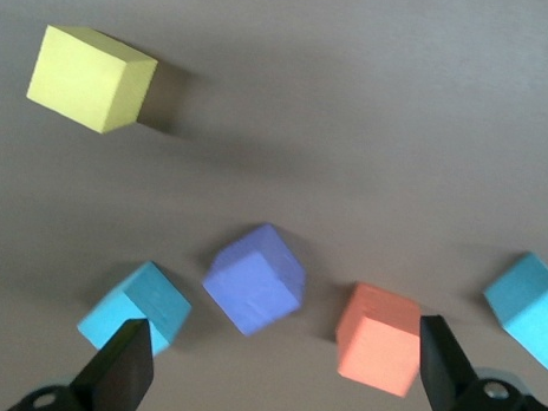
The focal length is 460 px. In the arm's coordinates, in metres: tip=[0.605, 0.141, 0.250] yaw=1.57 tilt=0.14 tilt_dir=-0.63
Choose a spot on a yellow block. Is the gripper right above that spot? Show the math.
Yellow block: at (90, 78)
Spot straight below the gripper: (324, 160)
Error right in the picture: about -0.173 m
Error up in the picture: about 0.077 m
Picture right, in the arm's axes = (cos(yaw), sin(yaw)) = (cos(1.57), sin(1.57)) = (0.001, 1.000)
Picture up, in the arm's axes = (-sin(yaw), cos(yaw)) = (-1.000, 0.001)
Move = error right * picture right + error up * picture up = -0.173 * (0.001, 1.000) + 0.077 * (-1.000, 0.001) = (-0.077, -0.173) m
New position = tip + move = (0.605, 0.141) + (-0.077, -0.173) = (0.528, -0.032) m
Length of the move = sqrt((-0.077)^2 + (-0.173)^2) = 0.189 m
Lined up (within 0.02 m)? 0.189 >= 0.02, so no
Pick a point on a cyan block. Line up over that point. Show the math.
Cyan block: at (535, 307)
Spot straight below the gripper: (324, 160)
Error right in the picture: about 0.173 m
Error up in the picture: about -0.109 m
Picture right, in the arm's axes = (cos(yaw), sin(yaw)) = (cos(1.57), sin(1.57)) = (0.001, 1.000)
Picture up, in the arm's axes = (-sin(yaw), cos(yaw)) = (-1.000, 0.001)
Move = error right * picture right + error up * picture up = 0.173 * (0.001, 1.000) + (-0.109) * (-1.000, 0.001) = (0.109, 0.173) m
New position = tip + move = (0.605, 0.141) + (0.109, 0.173) = (0.714, 0.314) m
Length of the move = sqrt(0.109^2 + 0.173^2) = 0.204 m
Lined up before the move (within 0.02 m)? 0.204 >= 0.02, so no
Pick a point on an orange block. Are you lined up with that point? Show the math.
Orange block: at (378, 326)
Spot straight below the gripper: (324, 160)
Error right in the picture: about 0.047 m
Error up in the picture: about -0.127 m
Picture right, in the arm's axes = (cos(yaw), sin(yaw)) = (cos(1.57), sin(1.57)) = (0.001, 1.000)
Picture up, in the arm's axes = (-sin(yaw), cos(yaw)) = (-1.000, 0.001)
Move = error right * picture right + error up * picture up = 0.047 * (0.001, 1.000) + (-0.127) * (-1.000, 0.001) = (0.127, 0.047) m
New position = tip + move = (0.605, 0.141) + (0.127, 0.047) = (0.732, 0.188) m
Length of the move = sqrt(0.127^2 + 0.047^2) = 0.135 m
Lined up (within 0.02 m)? 0.135 >= 0.02, so no
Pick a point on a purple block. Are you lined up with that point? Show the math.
Purple block: at (255, 279)
Spot straight below the gripper: (324, 160)
Error right in the picture: about -0.054 m
Error up in the picture: about -0.087 m
Picture right, in the arm's axes = (cos(yaw), sin(yaw)) = (cos(1.57), sin(1.57)) = (0.001, 1.000)
Picture up, in the arm's axes = (-sin(yaw), cos(yaw)) = (-1.000, 0.001)
Move = error right * picture right + error up * picture up = -0.054 * (0.001, 1.000) + (-0.087) * (-1.000, 0.001) = (0.087, -0.054) m
New position = tip + move = (0.605, 0.141) + (0.087, -0.054) = (0.692, 0.087) m
Length of the move = sqrt(0.087^2 + (-0.054)^2) = 0.102 m
Lined up (within 0.02 m)? 0.102 >= 0.02, so no
